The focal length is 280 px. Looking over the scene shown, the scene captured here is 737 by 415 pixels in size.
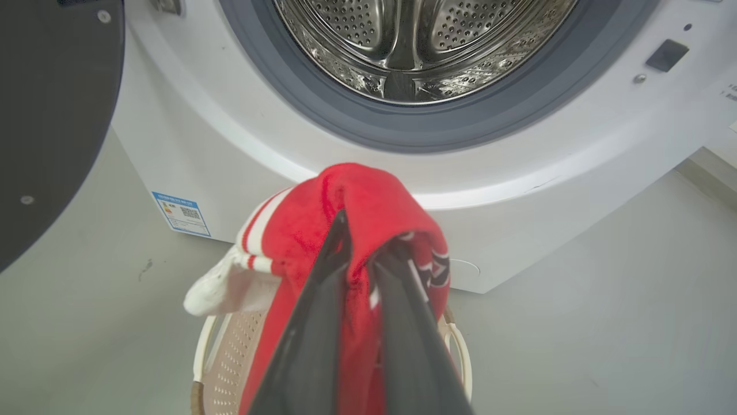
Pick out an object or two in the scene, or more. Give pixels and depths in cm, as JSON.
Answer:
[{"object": "basket", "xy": [230, 357], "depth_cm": 36.8}, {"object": "red clothes", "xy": [369, 190], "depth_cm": 10.3}, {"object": "washing machine", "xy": [230, 143], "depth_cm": 32.3}]

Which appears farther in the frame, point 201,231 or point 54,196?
point 201,231

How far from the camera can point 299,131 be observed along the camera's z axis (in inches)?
12.78

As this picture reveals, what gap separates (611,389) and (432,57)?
75.4 cm

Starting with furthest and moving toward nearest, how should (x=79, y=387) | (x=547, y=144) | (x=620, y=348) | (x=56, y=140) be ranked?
(x=620, y=348) > (x=79, y=387) > (x=547, y=144) > (x=56, y=140)

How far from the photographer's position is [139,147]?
1.139ft

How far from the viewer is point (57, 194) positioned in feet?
0.75

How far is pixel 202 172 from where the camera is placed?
367 millimetres

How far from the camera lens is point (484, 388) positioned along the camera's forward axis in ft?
1.56

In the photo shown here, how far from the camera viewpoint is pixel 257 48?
25.7 centimetres

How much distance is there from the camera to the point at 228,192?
394 mm

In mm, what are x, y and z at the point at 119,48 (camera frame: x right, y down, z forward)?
(-189, -116, 209)

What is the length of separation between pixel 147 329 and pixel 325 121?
428 mm

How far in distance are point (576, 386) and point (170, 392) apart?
0.68 metres

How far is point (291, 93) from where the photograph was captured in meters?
0.29

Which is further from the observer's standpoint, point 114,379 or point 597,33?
point 114,379

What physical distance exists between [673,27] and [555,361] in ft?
1.86

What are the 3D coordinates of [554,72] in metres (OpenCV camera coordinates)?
(0.169, -0.113, 0.249)
